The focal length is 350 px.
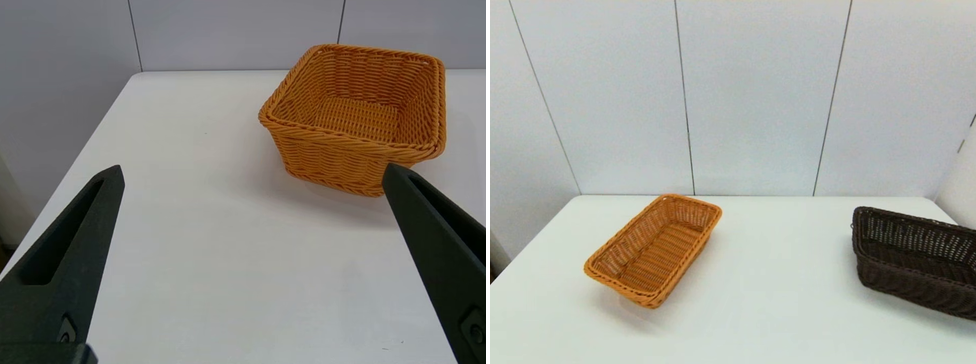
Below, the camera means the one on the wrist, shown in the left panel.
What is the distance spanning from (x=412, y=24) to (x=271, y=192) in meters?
0.475

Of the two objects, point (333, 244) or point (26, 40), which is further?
point (26, 40)

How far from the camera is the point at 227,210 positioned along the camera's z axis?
399mm

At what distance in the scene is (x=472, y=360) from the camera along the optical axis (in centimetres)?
7.9

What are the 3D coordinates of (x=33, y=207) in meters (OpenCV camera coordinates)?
(-0.598, 0.074, 0.963)

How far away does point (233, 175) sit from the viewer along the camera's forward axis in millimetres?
451

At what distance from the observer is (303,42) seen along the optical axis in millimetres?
679

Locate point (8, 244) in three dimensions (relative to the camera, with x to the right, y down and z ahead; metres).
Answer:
(-0.789, 0.212, 1.126)

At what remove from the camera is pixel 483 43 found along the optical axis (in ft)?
2.232

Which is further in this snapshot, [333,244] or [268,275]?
[333,244]

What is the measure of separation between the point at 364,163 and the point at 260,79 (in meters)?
0.369

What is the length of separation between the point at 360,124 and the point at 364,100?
0.218 feet

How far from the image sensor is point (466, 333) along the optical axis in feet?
0.266

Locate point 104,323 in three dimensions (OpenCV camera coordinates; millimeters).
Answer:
(-120, 122, 291)

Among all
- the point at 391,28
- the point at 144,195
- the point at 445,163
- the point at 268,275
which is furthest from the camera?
the point at 391,28

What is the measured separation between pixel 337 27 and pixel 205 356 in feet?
2.027

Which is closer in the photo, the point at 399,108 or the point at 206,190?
the point at 206,190

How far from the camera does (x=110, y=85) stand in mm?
729

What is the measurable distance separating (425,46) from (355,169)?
45.1 cm

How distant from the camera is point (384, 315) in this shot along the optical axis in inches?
11.76

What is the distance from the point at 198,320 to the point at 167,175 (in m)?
0.209

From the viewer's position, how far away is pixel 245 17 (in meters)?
0.647

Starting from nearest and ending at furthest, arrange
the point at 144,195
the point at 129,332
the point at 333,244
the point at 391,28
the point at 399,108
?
the point at 129,332 < the point at 333,244 < the point at 144,195 < the point at 399,108 < the point at 391,28
